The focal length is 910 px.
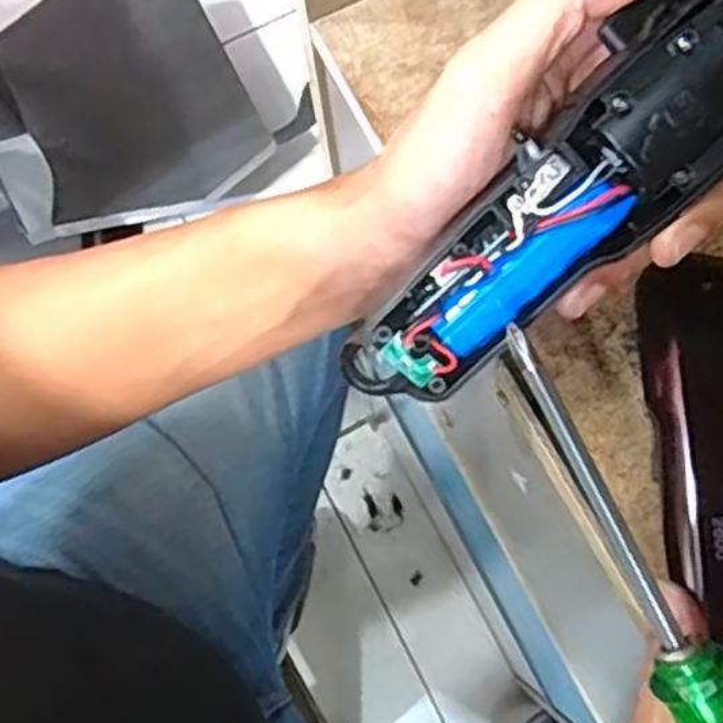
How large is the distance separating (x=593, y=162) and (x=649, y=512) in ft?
0.42

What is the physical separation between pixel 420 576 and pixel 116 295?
0.89 meters

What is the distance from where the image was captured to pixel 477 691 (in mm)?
1107

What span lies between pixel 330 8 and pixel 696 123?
6.54 inches

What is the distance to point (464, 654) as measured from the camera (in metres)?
1.12

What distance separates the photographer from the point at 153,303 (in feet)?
1.09

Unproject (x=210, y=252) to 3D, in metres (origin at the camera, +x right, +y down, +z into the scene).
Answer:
(-0.052, -0.038, 0.320)

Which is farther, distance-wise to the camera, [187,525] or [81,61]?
[81,61]

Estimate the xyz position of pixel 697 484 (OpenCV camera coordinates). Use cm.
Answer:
(11.2, 4.1, 29.9)

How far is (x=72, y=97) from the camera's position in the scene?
1140mm

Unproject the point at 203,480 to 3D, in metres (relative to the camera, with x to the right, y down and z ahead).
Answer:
(-0.104, 0.079, 0.616)

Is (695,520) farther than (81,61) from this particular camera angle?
No

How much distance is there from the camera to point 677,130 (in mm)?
248

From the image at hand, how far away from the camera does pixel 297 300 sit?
1.045ft

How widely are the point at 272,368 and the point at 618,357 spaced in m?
0.39

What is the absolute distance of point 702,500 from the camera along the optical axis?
0.977 ft

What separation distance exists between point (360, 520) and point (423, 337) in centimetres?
93.0

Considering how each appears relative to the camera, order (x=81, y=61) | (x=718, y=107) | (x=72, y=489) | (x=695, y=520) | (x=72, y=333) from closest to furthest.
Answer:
(x=718, y=107)
(x=695, y=520)
(x=72, y=333)
(x=72, y=489)
(x=81, y=61)

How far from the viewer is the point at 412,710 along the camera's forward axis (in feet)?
3.70

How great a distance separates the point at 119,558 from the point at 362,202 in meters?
0.38

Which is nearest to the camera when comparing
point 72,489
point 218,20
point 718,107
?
point 718,107

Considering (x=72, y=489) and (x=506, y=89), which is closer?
(x=506, y=89)

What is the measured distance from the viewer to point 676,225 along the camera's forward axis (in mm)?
257
